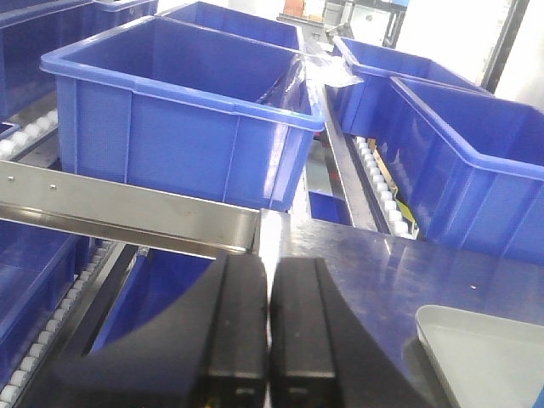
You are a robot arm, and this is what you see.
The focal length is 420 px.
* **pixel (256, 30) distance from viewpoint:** 129 cm
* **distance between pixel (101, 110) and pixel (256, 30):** 86 cm
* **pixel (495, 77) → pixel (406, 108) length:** 66 cm
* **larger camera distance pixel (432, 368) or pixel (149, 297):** Pixel (149, 297)
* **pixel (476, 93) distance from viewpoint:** 95 cm
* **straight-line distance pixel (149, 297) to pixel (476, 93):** 93 cm
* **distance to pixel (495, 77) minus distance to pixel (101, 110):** 76 cm
